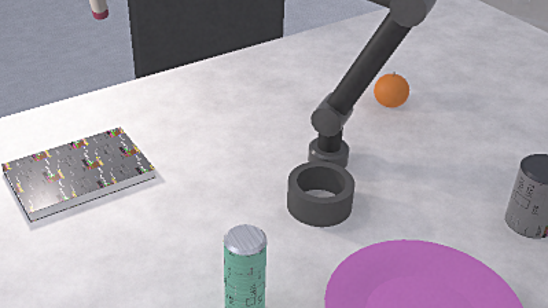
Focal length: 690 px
Is the separation between the book at 77,172 and the camera under 2000 millimetres? (Y/N)

Y

In this image, is point 256,256 over 520 millimetres away from the camera? (Y/N)

Y

Tell me the distance from the viewpoint to point 150,168.

I'd say 1129 millimetres.

Please determine how far apart point 147,92 and the book at 77,172 are.

291 millimetres or so.

i need the depth for point 545,212

I'd say 1015 millimetres.

Quick one: point 474,29 or point 353,98, which is farther out from the camera?

Point 474,29, I'd say.

Guess how far point 36,180 is from the lens.

Looks like 1094 millimetres.

